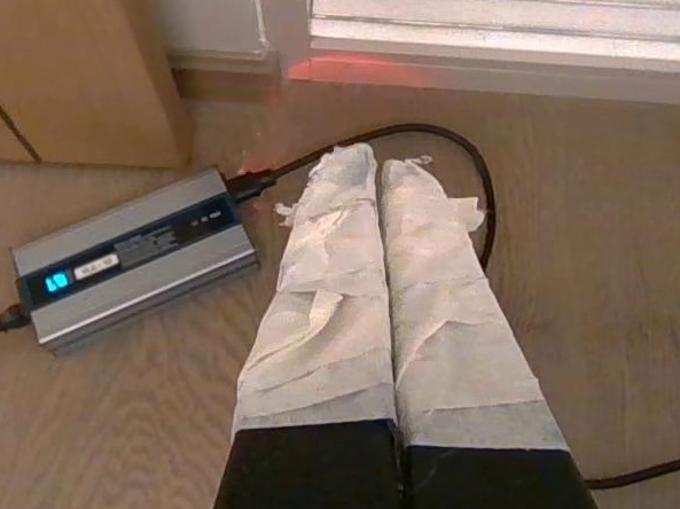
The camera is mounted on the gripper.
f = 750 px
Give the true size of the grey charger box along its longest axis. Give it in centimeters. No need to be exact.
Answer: close to 23 cm
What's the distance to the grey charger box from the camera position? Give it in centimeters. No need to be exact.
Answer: 74 cm from the camera.
